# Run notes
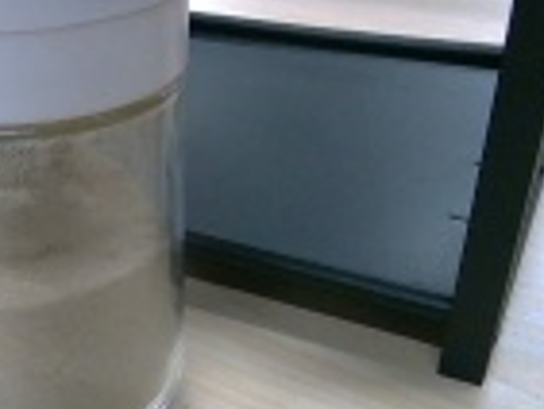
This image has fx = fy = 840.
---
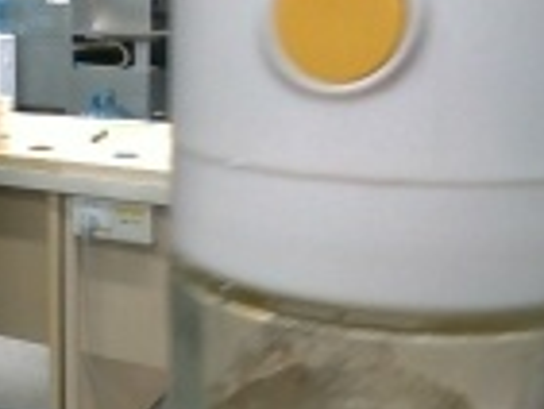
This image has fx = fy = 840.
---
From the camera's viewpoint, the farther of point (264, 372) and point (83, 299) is point (83, 299).
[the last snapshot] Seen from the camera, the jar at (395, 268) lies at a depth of 10.7 centimeters.
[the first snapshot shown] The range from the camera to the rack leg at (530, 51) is 17.3 centimeters.
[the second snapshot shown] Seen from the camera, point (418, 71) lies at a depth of 10.3 centimeters.
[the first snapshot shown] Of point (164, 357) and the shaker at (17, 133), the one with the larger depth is point (164, 357).
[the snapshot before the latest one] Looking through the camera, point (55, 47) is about 12.4 centimeters away.
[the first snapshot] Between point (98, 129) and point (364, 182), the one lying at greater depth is point (364, 182).
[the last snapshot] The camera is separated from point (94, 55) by 475.6 centimeters.
